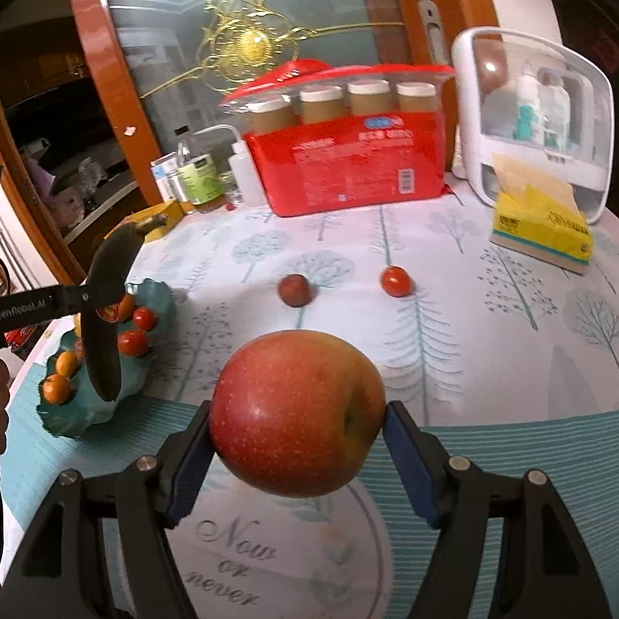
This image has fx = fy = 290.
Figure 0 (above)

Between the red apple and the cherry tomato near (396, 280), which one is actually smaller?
the cherry tomato
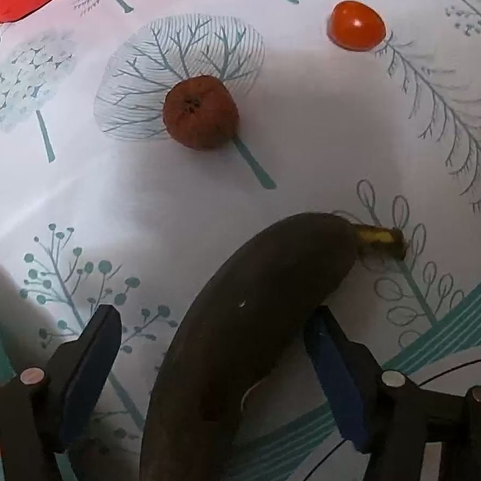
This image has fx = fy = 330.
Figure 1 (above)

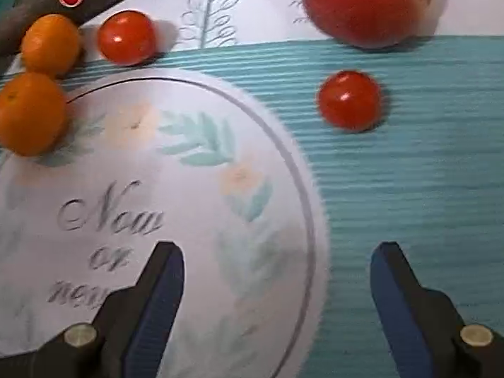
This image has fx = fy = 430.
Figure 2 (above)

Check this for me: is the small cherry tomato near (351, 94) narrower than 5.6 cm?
yes
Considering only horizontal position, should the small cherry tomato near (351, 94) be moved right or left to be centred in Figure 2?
left
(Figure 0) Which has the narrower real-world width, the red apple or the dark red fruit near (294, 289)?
the dark red fruit
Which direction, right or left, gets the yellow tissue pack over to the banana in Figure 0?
left
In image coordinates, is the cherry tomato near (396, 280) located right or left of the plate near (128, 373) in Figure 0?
right
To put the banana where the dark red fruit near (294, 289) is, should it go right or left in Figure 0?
right
